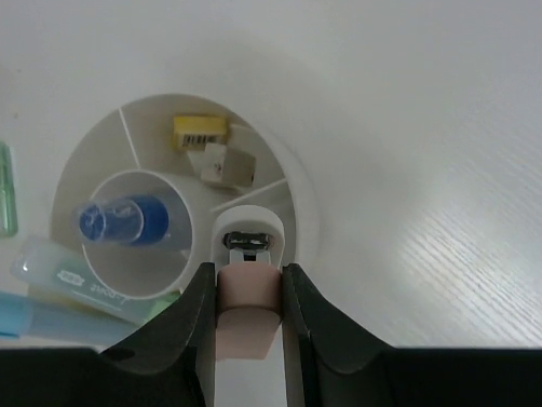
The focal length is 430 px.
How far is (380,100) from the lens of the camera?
0.931ft

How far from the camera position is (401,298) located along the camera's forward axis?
276mm

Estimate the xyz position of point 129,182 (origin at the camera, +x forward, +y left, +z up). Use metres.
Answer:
(0.202, 0.068, 0.010)

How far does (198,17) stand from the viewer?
32.2 centimetres

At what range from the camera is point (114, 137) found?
0.788 ft

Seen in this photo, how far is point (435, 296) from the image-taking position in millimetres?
271

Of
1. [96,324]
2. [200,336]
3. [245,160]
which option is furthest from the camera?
[245,160]

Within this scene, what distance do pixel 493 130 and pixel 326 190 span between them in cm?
10.9

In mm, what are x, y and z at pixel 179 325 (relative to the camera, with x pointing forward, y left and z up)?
(89, 19, -26)

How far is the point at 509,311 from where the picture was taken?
0.850 feet

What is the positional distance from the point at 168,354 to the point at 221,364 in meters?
0.253

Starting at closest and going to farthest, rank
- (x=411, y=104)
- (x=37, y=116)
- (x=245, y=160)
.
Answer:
(x=245, y=160) < (x=411, y=104) < (x=37, y=116)

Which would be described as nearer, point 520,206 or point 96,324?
point 96,324

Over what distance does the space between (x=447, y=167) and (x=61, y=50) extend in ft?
1.051

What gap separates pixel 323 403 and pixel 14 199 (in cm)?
38.1

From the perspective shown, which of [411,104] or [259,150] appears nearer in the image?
[259,150]

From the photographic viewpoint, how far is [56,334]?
0.669ft

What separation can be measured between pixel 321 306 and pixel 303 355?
0.74 inches

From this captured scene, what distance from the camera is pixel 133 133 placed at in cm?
22.9

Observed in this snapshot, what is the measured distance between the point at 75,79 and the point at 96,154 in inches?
5.69

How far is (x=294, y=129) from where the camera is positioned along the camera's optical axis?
29.9 centimetres

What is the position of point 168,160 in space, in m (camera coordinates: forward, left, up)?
(0.252, 0.061, 0.026)
